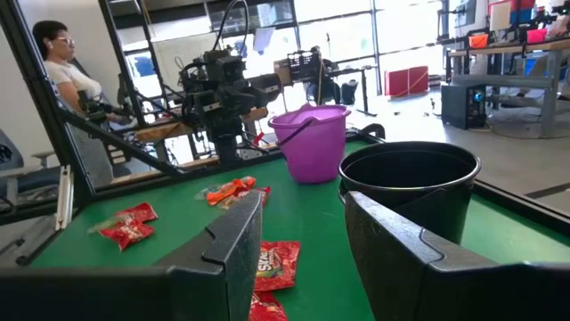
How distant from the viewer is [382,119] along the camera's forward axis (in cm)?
396.8

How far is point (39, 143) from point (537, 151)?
457.8 centimetres

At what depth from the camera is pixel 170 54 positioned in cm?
291.9

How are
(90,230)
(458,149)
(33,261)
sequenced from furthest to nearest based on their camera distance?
(90,230)
(33,261)
(458,149)

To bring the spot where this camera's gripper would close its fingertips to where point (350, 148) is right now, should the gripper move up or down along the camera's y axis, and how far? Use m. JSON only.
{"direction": "up", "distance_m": 0.045}

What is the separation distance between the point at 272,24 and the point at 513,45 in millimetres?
2616

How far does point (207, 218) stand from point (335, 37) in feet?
12.84

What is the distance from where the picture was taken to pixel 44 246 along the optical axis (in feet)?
1.69

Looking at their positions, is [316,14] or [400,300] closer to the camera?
[400,300]

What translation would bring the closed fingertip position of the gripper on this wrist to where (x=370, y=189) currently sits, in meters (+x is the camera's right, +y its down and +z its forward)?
(0.073, 0.011, 0.168)

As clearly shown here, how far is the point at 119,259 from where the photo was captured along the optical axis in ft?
1.38

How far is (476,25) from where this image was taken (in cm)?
359.2

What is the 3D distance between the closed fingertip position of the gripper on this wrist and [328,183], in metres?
0.45

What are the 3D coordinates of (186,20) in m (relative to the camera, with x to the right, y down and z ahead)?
(-1.183, -1.692, 3.559)

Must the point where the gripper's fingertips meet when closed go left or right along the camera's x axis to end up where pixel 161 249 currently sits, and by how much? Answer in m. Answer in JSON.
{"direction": "left", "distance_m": 0.190}

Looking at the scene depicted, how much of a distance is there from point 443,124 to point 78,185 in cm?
394.0

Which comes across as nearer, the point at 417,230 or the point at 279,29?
the point at 417,230

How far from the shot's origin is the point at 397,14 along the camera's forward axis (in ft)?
12.86

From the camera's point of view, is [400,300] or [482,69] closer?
[400,300]

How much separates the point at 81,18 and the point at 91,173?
120.03 inches

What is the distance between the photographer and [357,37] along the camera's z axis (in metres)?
3.94

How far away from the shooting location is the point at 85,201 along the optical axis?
0.70 meters

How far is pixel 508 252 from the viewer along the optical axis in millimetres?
315

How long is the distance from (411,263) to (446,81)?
4361mm

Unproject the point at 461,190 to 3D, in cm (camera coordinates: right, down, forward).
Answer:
(16.8, 3.0, 26.9)

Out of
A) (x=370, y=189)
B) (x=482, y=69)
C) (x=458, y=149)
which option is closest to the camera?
(x=370, y=189)

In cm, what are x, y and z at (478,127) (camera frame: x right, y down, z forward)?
(232.7, -37.0, 341.0)
